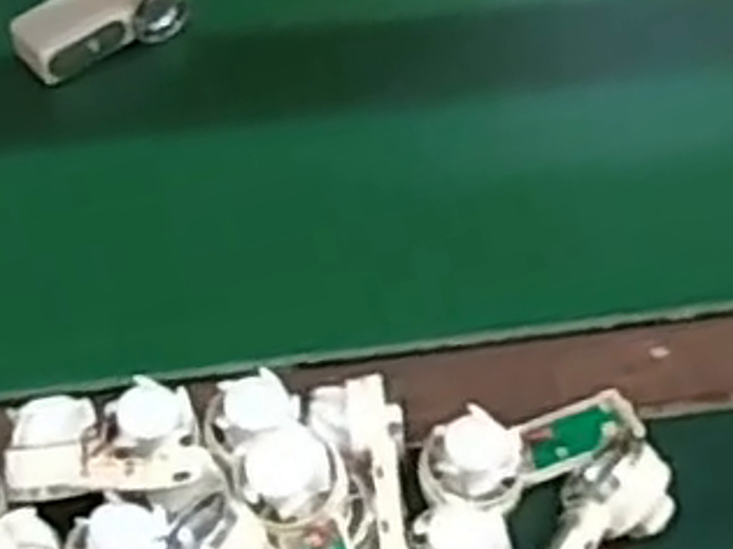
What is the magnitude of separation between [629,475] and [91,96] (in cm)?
35.5

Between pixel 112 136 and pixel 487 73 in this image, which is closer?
pixel 112 136

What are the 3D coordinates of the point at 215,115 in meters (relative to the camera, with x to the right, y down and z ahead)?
(-0.084, -0.089, 0.769)

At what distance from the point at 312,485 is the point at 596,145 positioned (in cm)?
53.5

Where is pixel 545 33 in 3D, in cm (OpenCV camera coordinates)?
(11.8, -16.0, 93.1)

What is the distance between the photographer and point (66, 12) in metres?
0.732

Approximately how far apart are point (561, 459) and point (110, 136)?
1.004 feet

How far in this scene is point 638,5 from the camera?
973 mm

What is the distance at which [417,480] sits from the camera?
56.2cm

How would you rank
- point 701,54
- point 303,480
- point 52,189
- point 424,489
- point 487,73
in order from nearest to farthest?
point 303,480 < point 424,489 < point 52,189 < point 487,73 < point 701,54

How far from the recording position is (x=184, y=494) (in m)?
0.516

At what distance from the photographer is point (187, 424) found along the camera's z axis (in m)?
0.549

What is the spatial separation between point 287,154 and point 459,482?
30.4cm

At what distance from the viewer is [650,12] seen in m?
0.979

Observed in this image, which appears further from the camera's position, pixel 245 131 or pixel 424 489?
pixel 245 131

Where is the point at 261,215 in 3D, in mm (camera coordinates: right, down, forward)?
(-60, -34, 791)

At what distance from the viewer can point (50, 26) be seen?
72.7 centimetres

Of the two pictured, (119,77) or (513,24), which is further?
(513,24)

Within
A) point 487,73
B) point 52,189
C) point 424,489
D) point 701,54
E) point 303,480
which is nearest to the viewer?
point 303,480

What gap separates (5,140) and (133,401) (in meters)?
0.226

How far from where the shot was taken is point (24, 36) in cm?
72.7

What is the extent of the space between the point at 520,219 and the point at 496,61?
10.5cm

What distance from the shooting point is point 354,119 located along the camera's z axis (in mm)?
834
